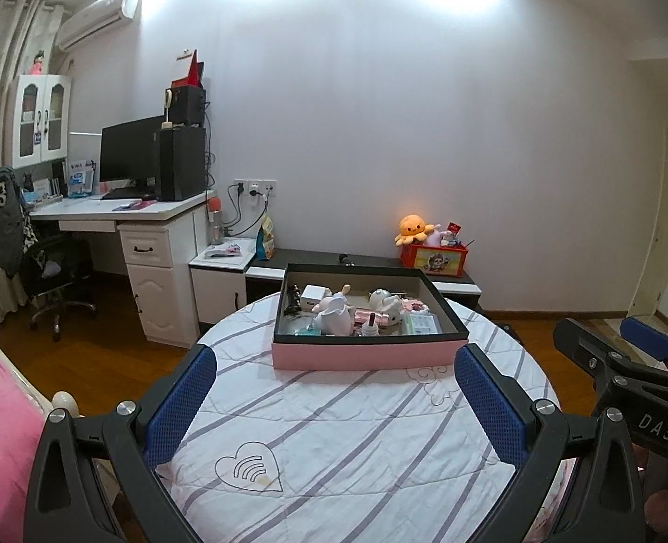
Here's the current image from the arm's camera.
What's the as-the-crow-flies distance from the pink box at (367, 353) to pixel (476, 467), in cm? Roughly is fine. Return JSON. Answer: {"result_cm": 21}
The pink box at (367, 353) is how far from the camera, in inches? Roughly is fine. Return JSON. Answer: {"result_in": 15}
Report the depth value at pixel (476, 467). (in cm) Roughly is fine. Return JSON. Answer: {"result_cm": 23}
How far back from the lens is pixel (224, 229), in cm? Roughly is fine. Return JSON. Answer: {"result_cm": 162}
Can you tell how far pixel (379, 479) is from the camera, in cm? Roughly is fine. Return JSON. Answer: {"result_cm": 23}
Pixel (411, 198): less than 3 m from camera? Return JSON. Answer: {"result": true}
